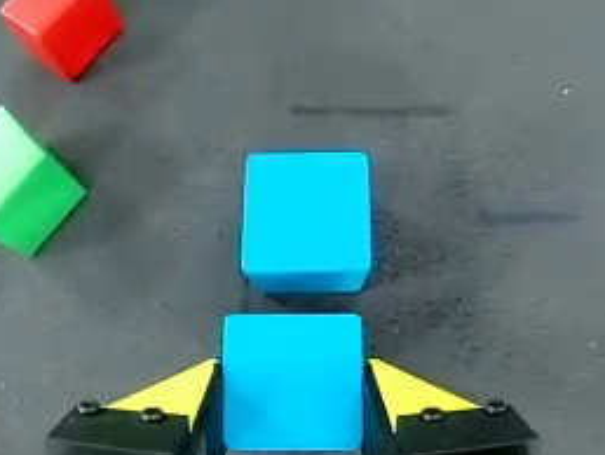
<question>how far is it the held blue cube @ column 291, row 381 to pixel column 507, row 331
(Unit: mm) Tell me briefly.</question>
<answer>It's about 72 millimetres.</answer>
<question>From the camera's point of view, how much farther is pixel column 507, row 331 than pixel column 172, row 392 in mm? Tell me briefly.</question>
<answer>45 millimetres farther.</answer>
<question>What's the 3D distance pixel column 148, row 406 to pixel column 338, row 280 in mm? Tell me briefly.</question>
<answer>Somewhere around 57 millimetres.</answer>
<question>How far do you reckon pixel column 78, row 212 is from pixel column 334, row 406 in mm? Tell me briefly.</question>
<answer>It comes to 105 millimetres.</answer>
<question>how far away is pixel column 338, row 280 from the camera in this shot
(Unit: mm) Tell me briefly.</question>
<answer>Approximately 121 millimetres.</answer>
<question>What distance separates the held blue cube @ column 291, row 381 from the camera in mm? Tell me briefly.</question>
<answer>Estimated at 97 millimetres.</answer>
